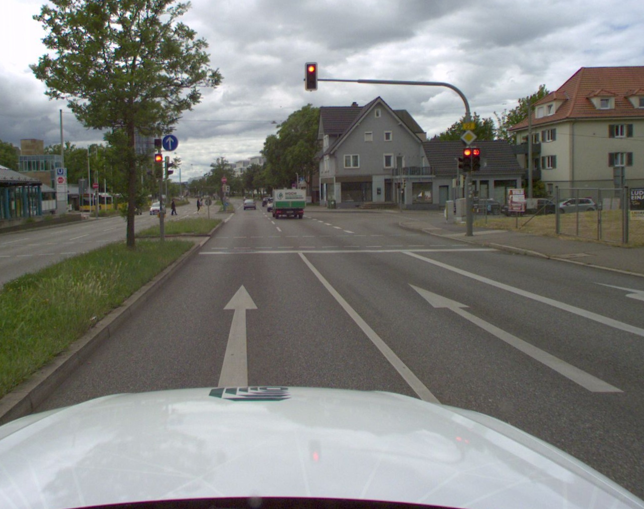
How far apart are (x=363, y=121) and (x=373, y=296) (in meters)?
47.8

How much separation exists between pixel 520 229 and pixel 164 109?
13771 mm

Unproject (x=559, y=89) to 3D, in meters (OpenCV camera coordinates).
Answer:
(26.15, -18.63, 58.26)

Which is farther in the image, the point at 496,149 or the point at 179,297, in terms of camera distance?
the point at 496,149

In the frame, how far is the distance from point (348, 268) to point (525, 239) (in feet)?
26.8

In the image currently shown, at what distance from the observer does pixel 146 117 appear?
9.79 meters

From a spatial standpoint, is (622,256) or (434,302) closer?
(434,302)

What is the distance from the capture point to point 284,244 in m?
16.4

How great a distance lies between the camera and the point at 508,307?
290 inches

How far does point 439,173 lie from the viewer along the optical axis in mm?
50644

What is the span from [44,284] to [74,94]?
5.51 meters

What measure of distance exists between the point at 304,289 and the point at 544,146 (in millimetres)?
55578

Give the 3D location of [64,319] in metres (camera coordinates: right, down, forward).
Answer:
(-2.89, 0.74, 5.10)

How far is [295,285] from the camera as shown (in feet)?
28.7

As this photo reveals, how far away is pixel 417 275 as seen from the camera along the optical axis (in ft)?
33.1

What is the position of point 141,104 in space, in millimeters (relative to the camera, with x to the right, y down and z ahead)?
(-4568, -3693, 11305)

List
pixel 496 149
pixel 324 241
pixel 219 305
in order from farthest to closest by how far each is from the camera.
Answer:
pixel 496 149, pixel 324 241, pixel 219 305

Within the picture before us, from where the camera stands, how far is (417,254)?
45.6 ft

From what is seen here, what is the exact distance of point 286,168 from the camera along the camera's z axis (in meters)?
69.1

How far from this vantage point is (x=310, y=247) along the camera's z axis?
609 inches

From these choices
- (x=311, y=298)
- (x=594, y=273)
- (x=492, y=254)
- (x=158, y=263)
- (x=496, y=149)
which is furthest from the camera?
(x=496, y=149)

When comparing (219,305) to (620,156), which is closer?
(219,305)

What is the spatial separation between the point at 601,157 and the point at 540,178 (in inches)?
253
